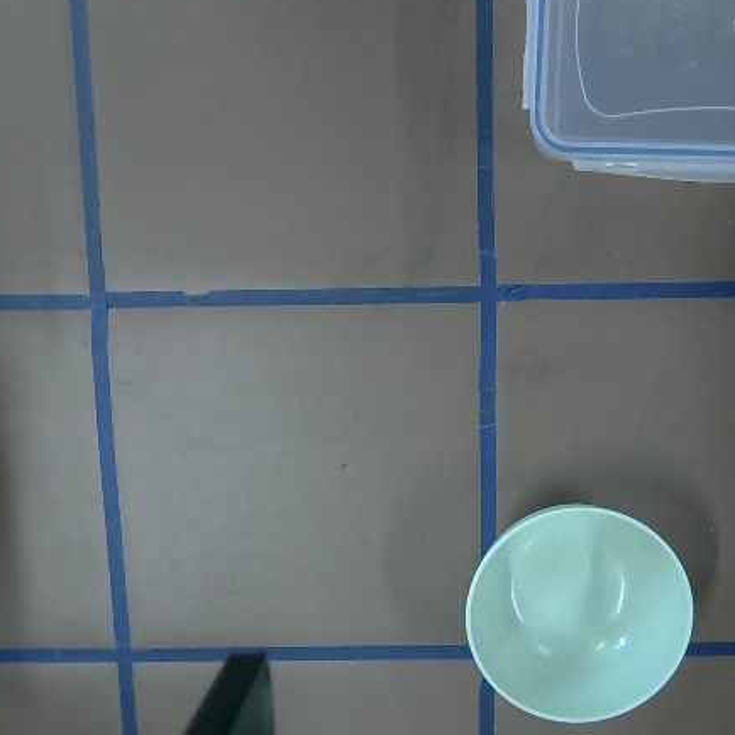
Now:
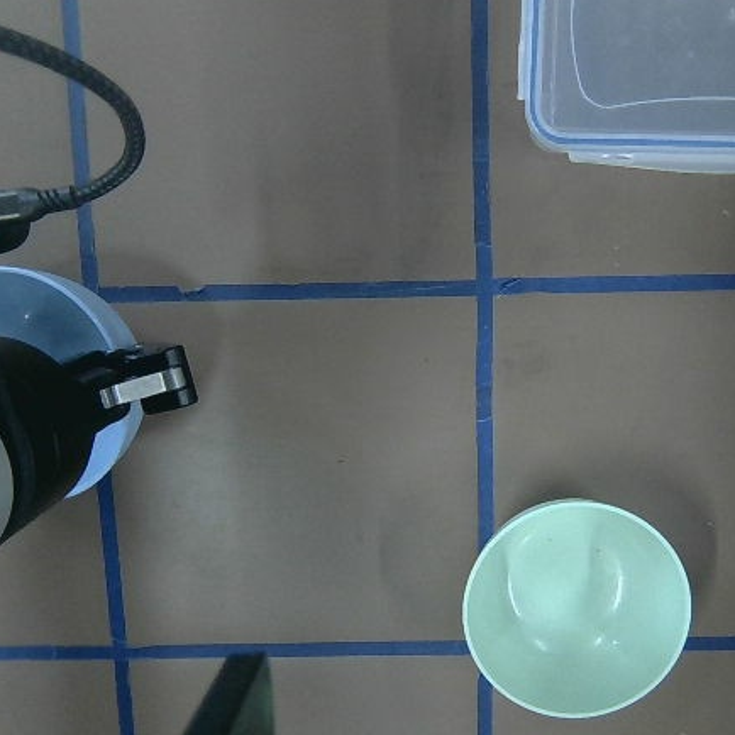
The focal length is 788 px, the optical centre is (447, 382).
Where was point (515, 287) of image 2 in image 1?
[519, 293]
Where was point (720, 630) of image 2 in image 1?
[722, 636]
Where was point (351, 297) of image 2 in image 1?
[356, 303]
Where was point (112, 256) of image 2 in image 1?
[119, 261]
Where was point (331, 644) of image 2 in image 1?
[334, 648]
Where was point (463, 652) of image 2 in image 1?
[465, 657]
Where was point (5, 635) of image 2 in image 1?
[10, 638]
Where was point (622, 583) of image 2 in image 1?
[624, 588]
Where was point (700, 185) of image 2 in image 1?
[702, 193]
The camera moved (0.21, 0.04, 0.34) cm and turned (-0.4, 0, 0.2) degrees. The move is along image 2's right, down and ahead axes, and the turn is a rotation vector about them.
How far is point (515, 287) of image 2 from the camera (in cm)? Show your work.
In image 1: (519, 293)
Lens distortion: small
With the camera's turn undone = (519, 293) rotated by (0.4, 0, -0.2) degrees = (519, 287)
Disparity in x = 519 - 515 = 4 px, too small to triangulate
Depth by eye ≈ 49.0 cm
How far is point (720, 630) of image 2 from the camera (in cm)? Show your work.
In image 1: (722, 636)
Lens distortion: small
With the camera's turn undone = (722, 636) rotated by (0.4, 0, -0.2) degrees = (722, 629)
Disparity in x = 722 - 720 = 2 px, too small to triangulate
Depth by eye ≈ 52.3 cm
